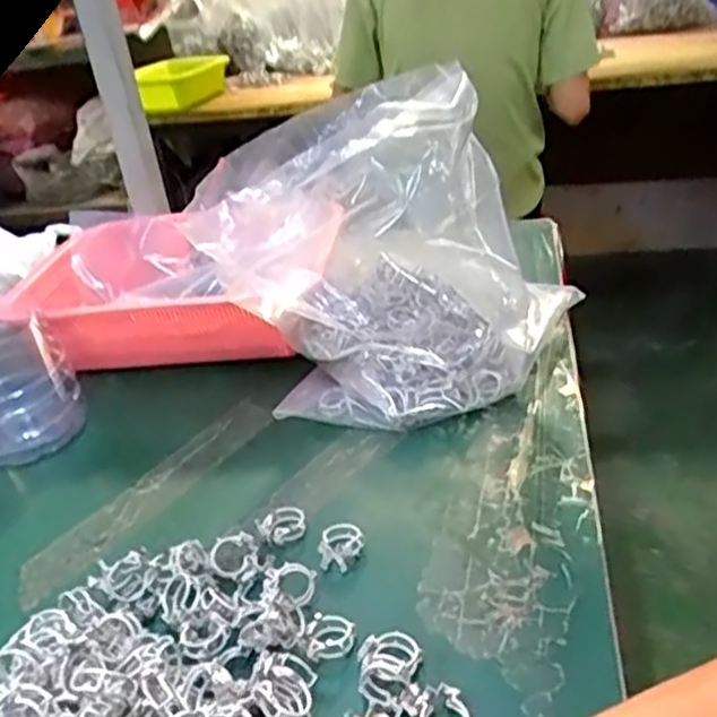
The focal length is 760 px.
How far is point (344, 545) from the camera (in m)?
0.463
